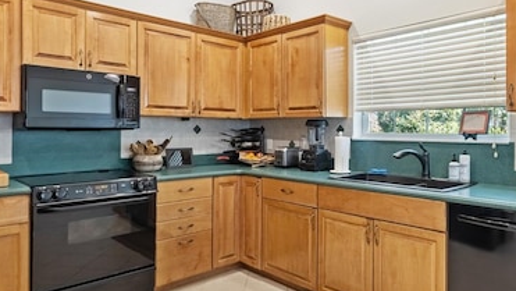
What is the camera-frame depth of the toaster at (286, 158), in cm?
360.5
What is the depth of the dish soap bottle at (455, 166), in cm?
269.1
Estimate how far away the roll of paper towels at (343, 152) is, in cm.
316.6
